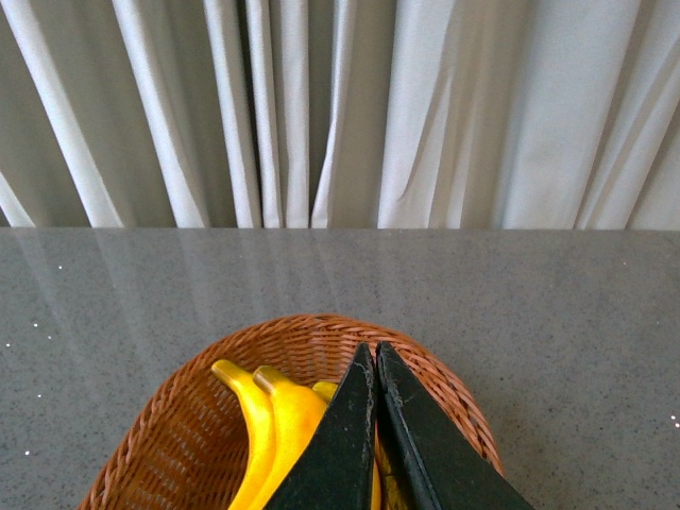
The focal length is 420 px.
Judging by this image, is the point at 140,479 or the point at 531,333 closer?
the point at 140,479

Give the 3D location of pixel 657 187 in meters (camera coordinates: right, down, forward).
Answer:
(0.446, -0.102, 0.590)

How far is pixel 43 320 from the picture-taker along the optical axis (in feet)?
1.563

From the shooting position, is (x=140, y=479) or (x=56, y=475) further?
(x=56, y=475)

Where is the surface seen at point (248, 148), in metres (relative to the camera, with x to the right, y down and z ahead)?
(-0.129, -0.157, 0.591)

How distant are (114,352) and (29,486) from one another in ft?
0.459

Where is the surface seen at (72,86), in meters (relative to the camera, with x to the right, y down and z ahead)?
(-0.350, -0.227, 0.548)

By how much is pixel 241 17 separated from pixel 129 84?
190 mm

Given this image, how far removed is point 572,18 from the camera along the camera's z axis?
461mm

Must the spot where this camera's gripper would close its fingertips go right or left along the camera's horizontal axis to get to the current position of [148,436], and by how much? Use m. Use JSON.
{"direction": "left", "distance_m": 0.138}

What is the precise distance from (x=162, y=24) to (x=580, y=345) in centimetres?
60.6

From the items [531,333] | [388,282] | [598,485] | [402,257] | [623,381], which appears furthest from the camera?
[402,257]

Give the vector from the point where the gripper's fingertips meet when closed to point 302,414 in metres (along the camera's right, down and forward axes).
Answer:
(-0.032, 0.076, 0.168)

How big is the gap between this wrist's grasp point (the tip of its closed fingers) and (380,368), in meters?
0.013

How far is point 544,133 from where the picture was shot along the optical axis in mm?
544

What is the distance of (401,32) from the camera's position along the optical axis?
1.574ft

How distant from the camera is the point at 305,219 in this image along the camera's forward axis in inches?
25.64

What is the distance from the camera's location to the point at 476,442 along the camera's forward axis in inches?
10.71

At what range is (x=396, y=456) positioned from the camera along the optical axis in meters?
0.077

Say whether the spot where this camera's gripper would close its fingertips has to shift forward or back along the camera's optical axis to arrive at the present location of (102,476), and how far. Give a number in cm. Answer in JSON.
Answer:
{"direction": "forward", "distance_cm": 15.6}

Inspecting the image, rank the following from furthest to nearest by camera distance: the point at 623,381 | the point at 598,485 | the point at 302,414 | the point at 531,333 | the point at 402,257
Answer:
the point at 402,257 > the point at 531,333 > the point at 623,381 > the point at 598,485 > the point at 302,414

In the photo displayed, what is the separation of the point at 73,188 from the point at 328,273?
1.417ft

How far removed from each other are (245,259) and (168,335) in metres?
0.163

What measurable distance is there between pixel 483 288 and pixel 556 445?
21.3 cm

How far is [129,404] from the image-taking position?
1.240 feet

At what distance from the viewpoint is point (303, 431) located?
0.257 metres

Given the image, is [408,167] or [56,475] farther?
[408,167]
